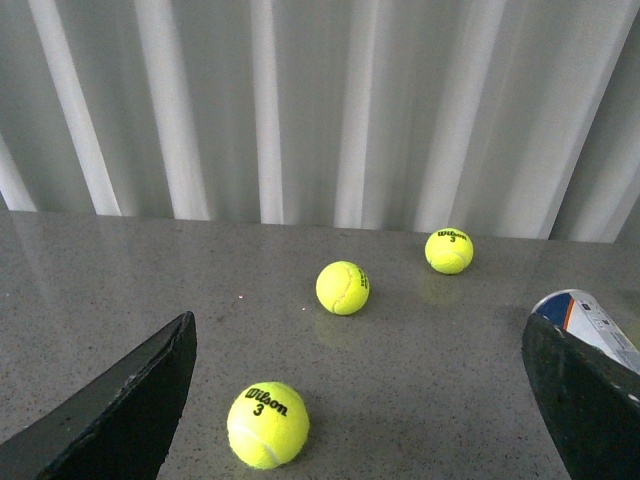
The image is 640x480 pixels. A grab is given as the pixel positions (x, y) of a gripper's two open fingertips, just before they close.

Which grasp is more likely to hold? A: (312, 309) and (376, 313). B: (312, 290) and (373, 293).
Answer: B

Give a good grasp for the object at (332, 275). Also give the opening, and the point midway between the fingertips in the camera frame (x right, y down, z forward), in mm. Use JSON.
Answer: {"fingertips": [[313, 288], [372, 292]], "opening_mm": 75, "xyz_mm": [29, 55, 498]}

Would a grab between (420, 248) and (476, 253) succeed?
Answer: Yes

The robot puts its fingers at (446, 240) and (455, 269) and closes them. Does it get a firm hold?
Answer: Yes

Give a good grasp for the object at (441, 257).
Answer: [[419, 249], [479, 258]]

